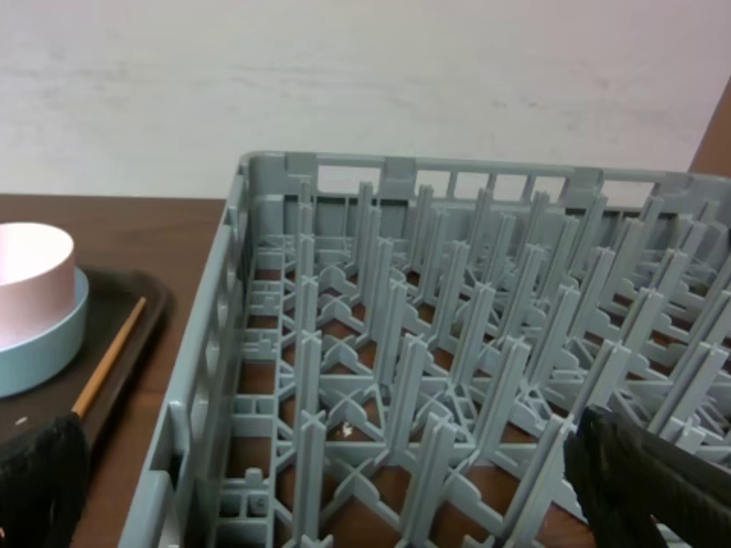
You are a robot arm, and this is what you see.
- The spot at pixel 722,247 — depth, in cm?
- 50.0 centimetres.
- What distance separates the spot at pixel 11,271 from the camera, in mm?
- It's 307 millimetres away.
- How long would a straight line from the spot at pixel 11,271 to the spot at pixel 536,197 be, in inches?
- About 16.4 inches apart.
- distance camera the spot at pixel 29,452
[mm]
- The depth is 73 millimetres.
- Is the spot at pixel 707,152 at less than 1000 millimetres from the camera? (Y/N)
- Y
